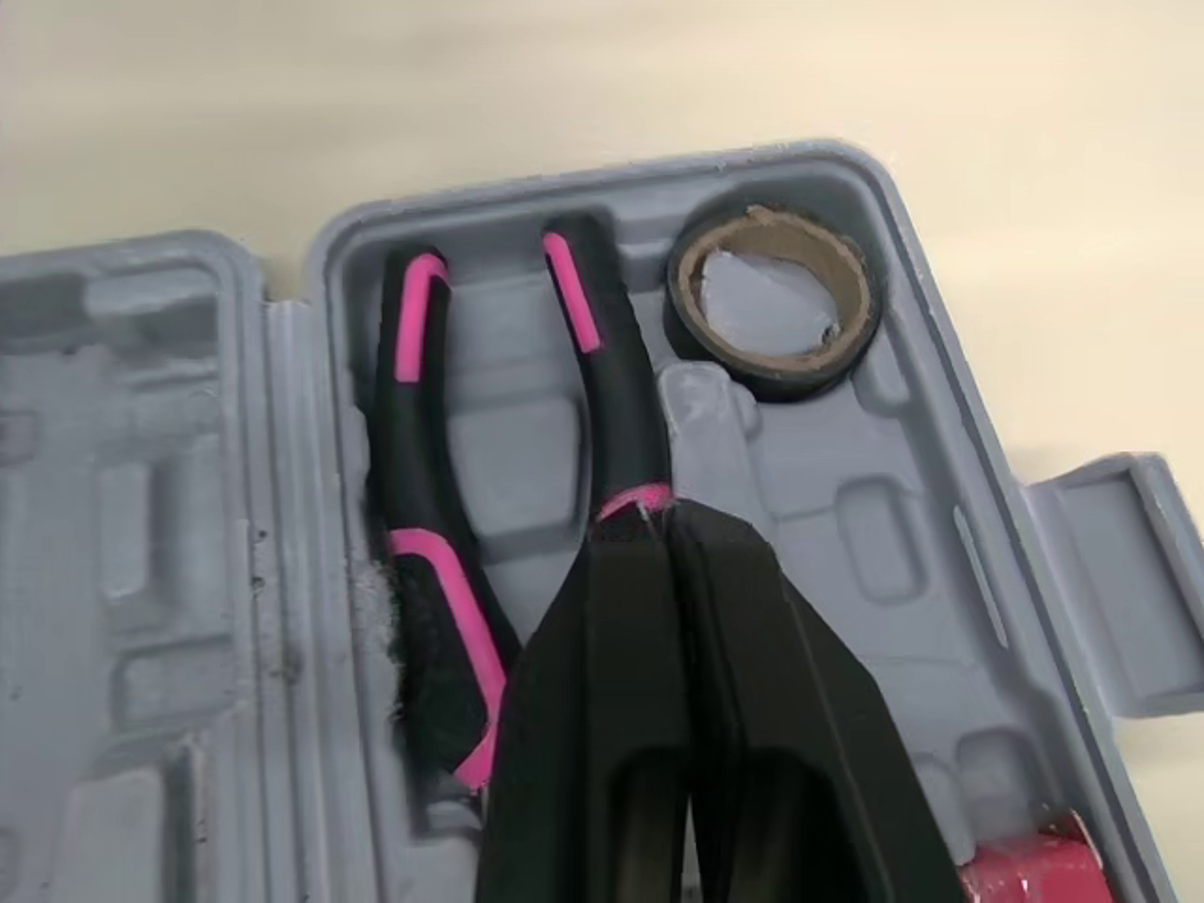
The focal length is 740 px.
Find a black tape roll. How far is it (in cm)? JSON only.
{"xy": [792, 236], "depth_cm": 15.6}
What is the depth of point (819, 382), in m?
0.144
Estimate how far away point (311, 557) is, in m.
0.130
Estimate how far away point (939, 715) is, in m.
0.128
